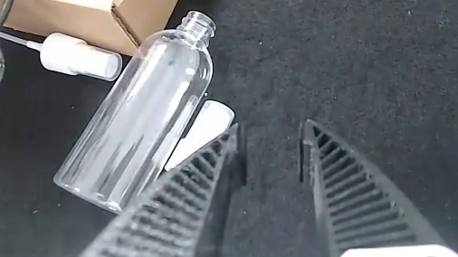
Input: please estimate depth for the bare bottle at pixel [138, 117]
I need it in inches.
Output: 7 inches
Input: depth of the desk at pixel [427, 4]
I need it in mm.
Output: 233 millimeters
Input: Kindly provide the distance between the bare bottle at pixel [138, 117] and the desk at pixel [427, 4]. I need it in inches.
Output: 7 inches
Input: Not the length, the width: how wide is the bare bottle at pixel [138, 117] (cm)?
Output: 4 centimeters
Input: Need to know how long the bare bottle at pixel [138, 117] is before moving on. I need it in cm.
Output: 10 centimeters
